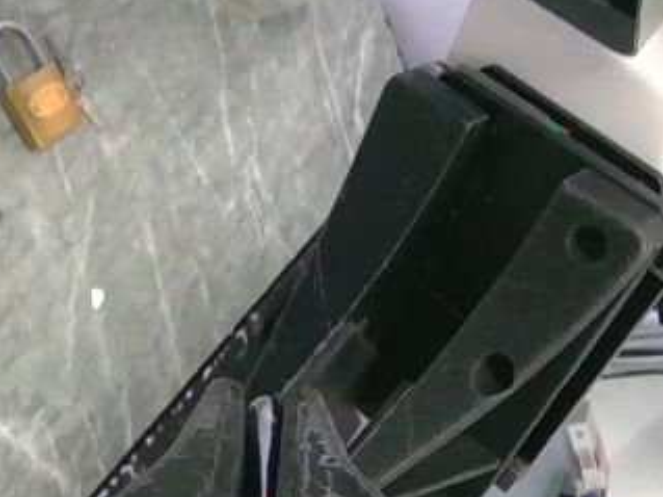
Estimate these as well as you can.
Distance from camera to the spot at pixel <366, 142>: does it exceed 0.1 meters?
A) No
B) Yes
B) Yes

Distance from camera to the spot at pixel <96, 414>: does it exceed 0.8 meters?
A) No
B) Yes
A) No

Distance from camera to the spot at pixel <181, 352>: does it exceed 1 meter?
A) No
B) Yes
A) No

